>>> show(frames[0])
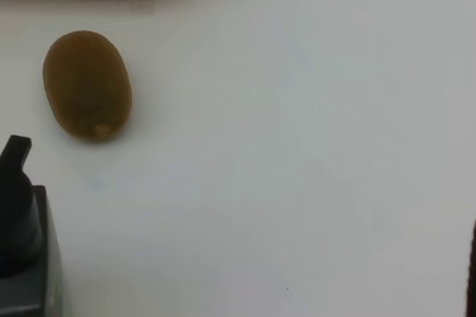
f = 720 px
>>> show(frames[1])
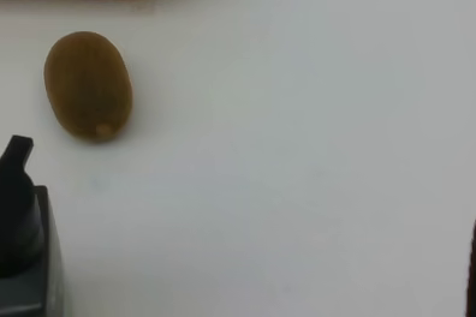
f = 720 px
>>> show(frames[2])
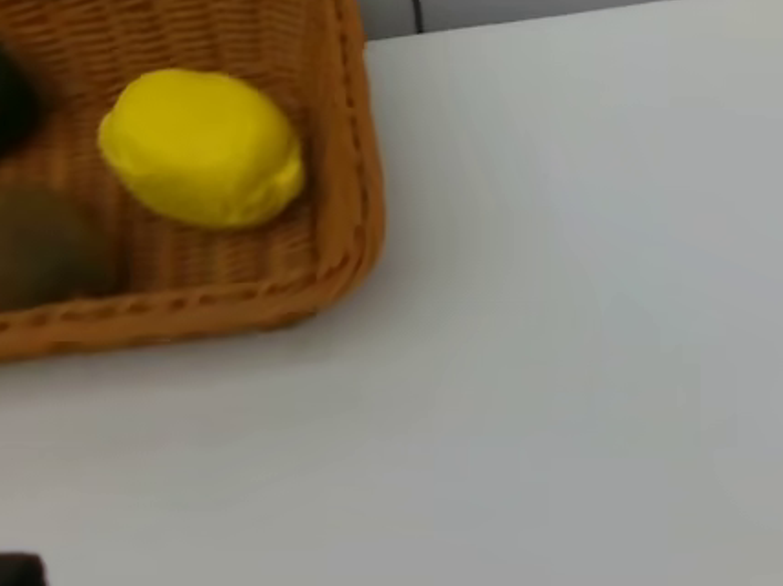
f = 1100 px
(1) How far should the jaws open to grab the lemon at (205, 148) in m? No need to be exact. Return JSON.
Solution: {"answer_m": 0.08}
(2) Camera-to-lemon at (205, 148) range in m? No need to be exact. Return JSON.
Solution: {"answer_m": 0.44}
